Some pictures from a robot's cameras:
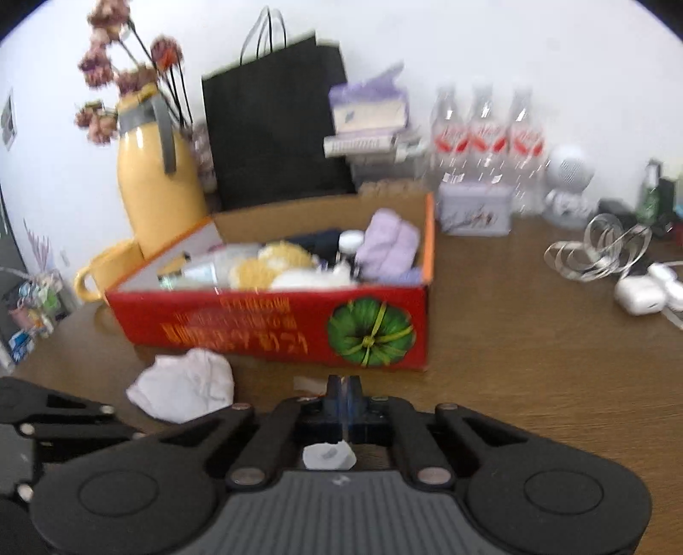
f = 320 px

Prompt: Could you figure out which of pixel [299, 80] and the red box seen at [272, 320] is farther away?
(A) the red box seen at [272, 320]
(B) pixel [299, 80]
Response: B

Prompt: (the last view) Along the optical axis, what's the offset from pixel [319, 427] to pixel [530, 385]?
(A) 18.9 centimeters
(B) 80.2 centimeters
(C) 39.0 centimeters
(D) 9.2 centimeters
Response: D

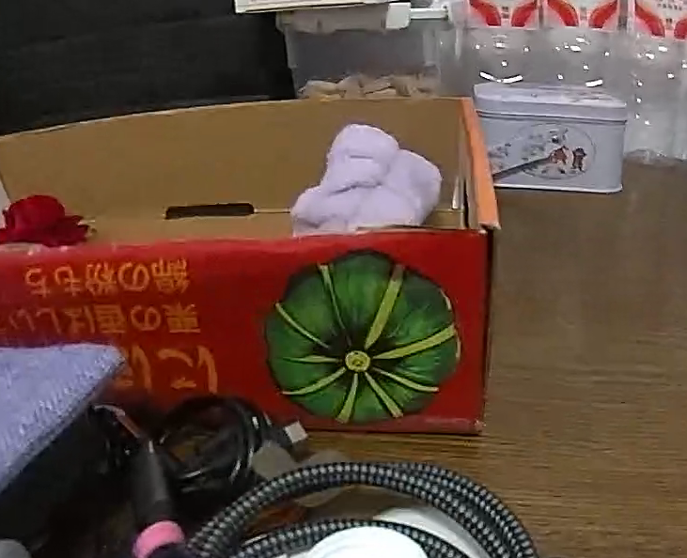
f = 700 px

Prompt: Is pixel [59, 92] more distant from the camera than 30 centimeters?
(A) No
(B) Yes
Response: B

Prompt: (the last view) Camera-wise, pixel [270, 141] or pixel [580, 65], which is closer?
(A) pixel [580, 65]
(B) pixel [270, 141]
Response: B

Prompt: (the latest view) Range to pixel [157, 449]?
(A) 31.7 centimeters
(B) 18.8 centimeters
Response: B

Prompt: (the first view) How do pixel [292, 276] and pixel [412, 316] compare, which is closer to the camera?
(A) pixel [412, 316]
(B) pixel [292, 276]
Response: A

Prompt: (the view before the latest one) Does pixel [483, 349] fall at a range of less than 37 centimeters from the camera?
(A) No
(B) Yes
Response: B

